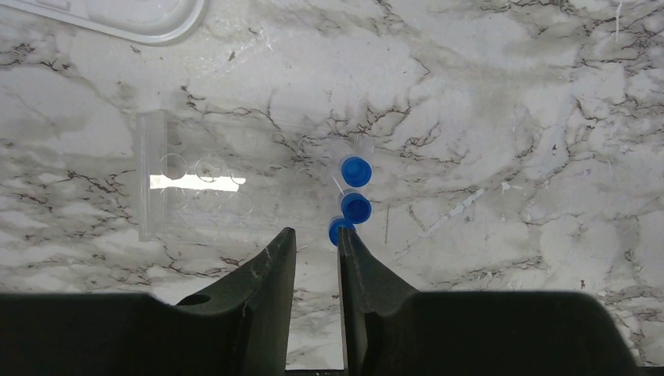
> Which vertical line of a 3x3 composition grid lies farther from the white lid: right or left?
right
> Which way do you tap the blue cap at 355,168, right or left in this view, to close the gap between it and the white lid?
left
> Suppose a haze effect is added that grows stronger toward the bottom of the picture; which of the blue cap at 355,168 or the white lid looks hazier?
the blue cap
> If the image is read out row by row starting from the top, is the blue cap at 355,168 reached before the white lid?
no
